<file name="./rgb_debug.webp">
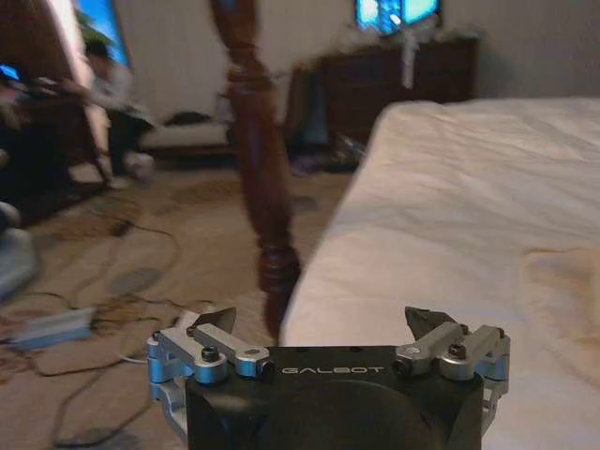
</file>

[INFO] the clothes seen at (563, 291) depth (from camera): 0.4m
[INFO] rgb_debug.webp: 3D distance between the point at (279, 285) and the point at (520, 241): 0.5m
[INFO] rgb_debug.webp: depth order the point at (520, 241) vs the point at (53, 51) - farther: the point at (53, 51)
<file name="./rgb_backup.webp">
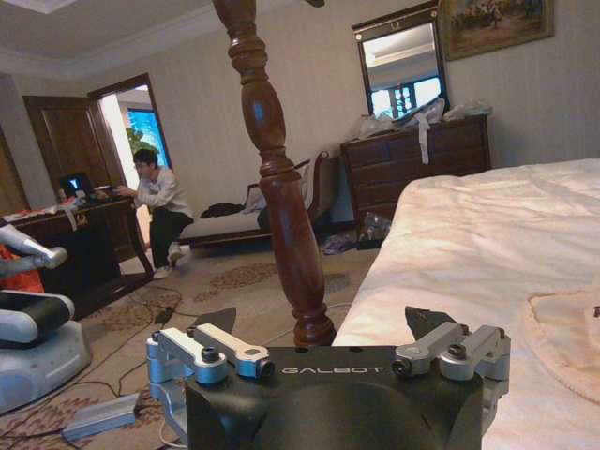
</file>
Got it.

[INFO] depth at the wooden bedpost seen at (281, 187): 0.7m
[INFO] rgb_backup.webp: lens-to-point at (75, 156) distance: 4.2m
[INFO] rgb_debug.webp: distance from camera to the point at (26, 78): 2.5m
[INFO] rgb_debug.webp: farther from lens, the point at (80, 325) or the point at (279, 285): the point at (80, 325)
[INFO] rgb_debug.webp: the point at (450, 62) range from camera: 2.7m
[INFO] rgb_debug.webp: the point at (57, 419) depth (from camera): 1.1m
